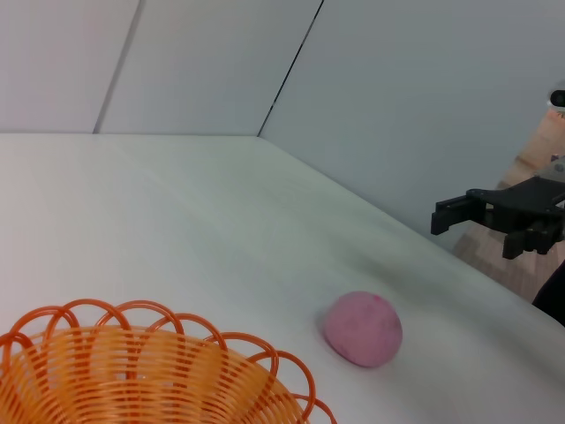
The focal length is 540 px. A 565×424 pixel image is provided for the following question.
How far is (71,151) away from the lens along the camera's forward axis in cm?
52.0

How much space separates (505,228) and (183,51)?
394mm

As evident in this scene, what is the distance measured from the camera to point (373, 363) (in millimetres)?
407

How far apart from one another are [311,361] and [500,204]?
0.697 feet

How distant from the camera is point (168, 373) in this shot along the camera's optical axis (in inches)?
11.88

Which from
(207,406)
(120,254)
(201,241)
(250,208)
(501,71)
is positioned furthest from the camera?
(501,71)

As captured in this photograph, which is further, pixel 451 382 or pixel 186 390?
pixel 451 382

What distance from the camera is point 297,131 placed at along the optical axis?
0.881m

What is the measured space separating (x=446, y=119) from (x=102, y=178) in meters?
0.505

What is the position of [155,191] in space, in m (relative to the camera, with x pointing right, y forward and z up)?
(-0.119, 0.529, 0.023)

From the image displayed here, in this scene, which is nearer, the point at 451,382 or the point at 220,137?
the point at 451,382

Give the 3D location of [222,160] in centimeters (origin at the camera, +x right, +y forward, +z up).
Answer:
(-7.1, 70.9, 7.2)

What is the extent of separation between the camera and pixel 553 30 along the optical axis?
70.8 centimetres

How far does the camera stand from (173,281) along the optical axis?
40.5cm

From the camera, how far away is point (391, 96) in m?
0.809

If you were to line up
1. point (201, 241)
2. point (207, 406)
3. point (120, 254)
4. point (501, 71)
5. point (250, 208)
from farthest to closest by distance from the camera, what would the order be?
point (501, 71), point (250, 208), point (201, 241), point (120, 254), point (207, 406)

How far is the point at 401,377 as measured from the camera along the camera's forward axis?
43.3 centimetres

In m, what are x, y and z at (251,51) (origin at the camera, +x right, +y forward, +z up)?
(-0.035, 0.735, 0.222)

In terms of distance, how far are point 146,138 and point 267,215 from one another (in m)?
0.177

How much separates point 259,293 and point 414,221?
45.0cm

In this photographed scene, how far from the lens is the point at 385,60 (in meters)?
0.802

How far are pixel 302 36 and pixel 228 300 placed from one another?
537mm

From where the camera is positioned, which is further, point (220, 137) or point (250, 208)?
point (220, 137)
